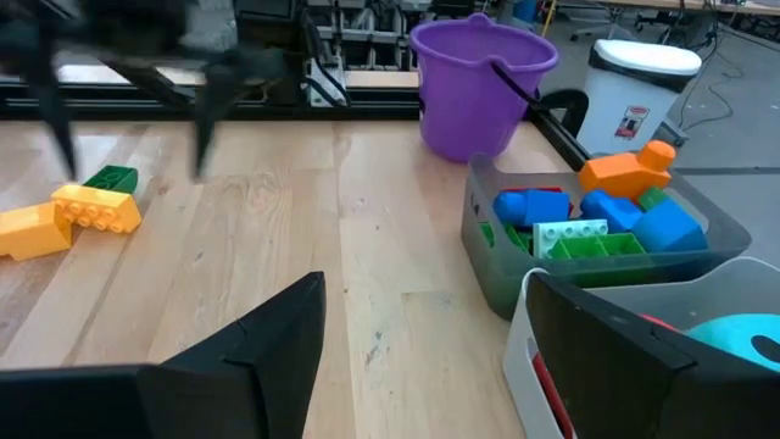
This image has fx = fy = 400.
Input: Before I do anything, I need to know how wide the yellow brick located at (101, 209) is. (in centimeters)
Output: 3.4
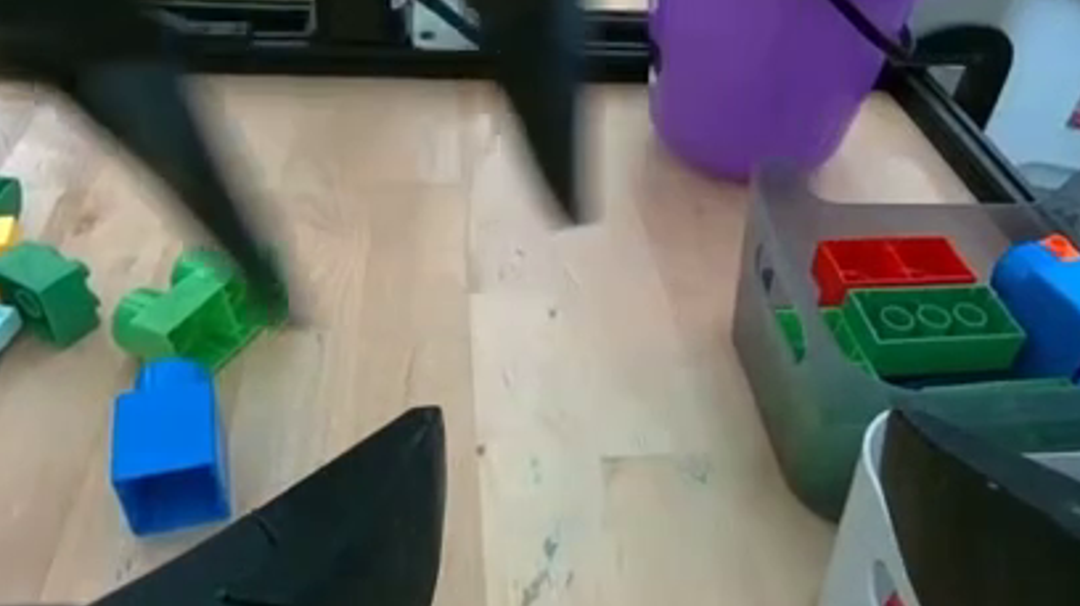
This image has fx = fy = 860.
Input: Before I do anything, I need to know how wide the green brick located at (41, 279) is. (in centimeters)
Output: 4.2
